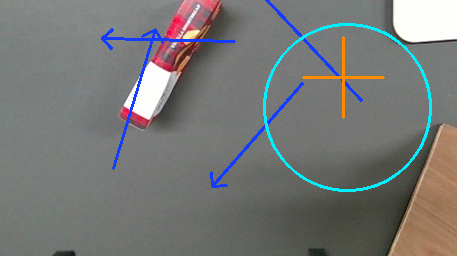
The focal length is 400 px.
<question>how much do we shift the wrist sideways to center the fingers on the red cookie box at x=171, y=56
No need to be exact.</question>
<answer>Left 48 millimeters.</answer>
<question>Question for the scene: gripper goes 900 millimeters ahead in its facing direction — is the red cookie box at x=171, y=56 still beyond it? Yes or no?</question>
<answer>No.</answer>
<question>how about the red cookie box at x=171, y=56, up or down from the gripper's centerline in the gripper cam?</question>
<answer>Up.</answer>
